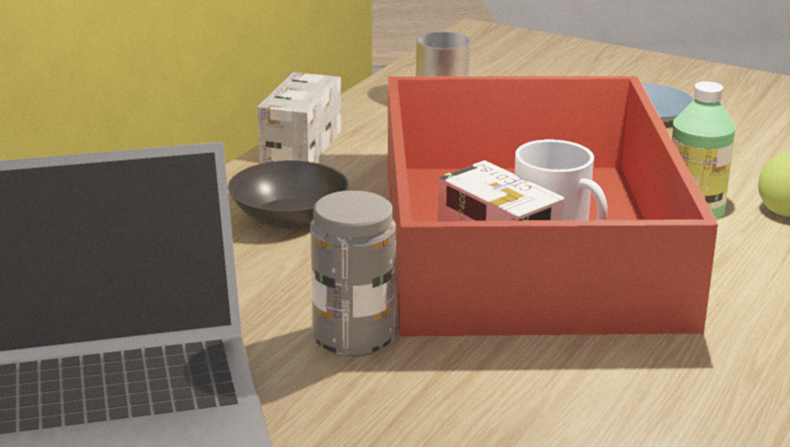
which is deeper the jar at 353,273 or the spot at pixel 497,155 the spot at pixel 497,155
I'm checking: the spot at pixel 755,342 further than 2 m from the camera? no
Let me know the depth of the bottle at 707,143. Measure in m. 1.53 m
